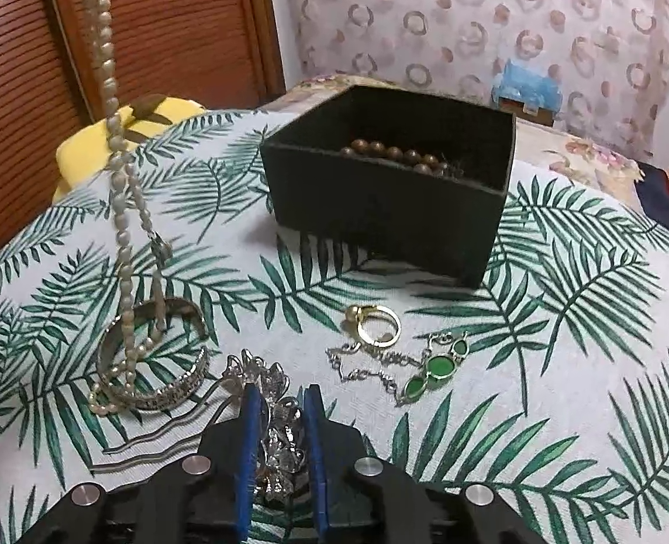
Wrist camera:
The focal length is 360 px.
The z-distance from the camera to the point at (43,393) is 137 mm.
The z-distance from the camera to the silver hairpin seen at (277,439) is 119 mm.
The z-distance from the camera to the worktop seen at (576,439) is 117 mm.
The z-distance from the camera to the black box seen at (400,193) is 166 mm.
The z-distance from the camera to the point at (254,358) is 152 mm.
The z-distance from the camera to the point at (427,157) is 256 mm.
